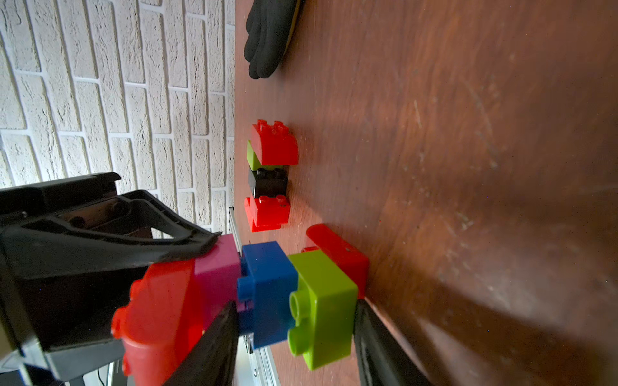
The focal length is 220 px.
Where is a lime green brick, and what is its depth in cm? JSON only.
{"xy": [323, 303], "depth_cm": 8.2}
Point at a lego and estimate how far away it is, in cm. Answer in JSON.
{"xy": [269, 280], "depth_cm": 9.1}
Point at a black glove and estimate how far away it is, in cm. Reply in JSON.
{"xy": [271, 19], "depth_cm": 16.1}
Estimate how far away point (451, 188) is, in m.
0.07
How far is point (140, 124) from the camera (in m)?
0.54
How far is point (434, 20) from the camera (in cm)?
6.9
